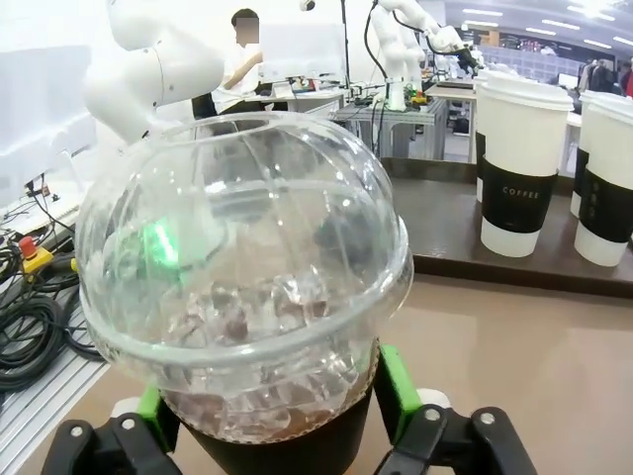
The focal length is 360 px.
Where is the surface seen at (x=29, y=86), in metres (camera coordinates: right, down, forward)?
(-0.743, -0.412, 0.636)

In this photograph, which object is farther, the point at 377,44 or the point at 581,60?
the point at 581,60

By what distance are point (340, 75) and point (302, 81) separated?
0.316 meters

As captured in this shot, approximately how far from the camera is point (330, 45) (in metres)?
2.009

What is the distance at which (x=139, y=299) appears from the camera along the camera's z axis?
0.216ft

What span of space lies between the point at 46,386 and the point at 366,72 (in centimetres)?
247.1

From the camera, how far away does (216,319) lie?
67 mm

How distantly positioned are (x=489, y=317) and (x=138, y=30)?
644 mm

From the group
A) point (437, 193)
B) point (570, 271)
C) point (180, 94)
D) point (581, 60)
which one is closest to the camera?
point (570, 271)

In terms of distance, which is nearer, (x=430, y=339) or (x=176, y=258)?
(x=176, y=258)

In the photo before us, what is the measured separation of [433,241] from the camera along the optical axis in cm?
36.2

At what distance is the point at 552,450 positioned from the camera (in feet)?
0.499

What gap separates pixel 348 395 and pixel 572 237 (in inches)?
15.51

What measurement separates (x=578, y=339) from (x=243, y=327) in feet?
0.904

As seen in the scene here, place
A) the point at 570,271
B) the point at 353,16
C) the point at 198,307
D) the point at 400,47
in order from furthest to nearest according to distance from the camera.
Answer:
the point at 353,16, the point at 400,47, the point at 570,271, the point at 198,307

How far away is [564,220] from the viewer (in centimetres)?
38.6

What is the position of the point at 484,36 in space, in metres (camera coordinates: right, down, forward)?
(2.498, -3.142, 4.291)

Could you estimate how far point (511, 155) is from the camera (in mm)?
273

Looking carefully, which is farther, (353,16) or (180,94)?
(353,16)

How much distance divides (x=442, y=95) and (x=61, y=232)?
1803 mm

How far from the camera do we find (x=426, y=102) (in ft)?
6.890

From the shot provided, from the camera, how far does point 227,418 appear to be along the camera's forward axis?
0.080m

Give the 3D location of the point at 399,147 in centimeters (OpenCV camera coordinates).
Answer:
(53.8, -64.5, 225.0)
